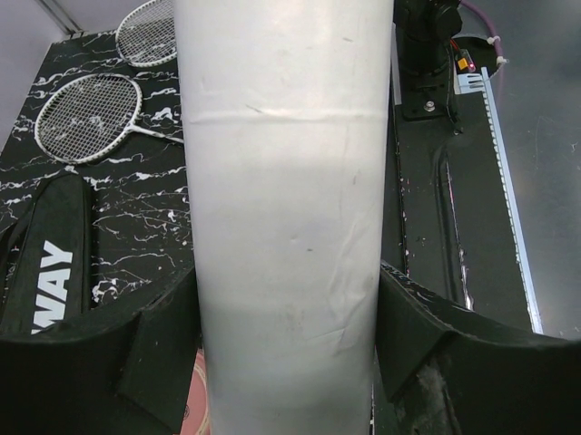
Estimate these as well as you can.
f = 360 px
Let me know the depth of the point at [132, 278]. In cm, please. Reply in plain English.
Relative to the camera, the point at [132, 278] sits at a depth of 50.1 cm.
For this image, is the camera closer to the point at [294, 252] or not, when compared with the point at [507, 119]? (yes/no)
Yes.
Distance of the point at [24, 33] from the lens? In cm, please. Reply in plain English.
From the viewpoint of this photo, the point at [24, 33] is 75.0 cm away.
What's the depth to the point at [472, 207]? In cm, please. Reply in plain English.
The distance between the lens and the point at [472, 207] is 42.6 cm.
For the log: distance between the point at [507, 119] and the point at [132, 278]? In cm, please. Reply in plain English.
The estimated distance from the point at [132, 278] to the point at [507, 119] is 55.6 cm.
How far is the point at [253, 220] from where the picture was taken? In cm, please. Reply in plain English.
The z-distance from the camera to the point at [253, 220] is 9.3 cm.
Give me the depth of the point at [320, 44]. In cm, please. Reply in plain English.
Measured from the camera, the point at [320, 44] is 8.4 cm away.
